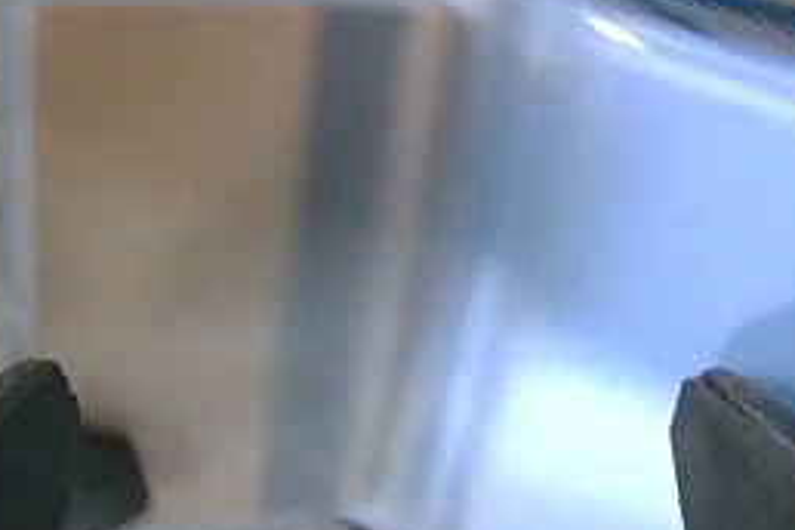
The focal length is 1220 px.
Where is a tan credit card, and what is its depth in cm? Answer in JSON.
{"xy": [229, 130], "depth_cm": 15.7}
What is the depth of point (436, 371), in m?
0.19
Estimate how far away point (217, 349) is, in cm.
17.3
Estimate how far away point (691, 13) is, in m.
0.15
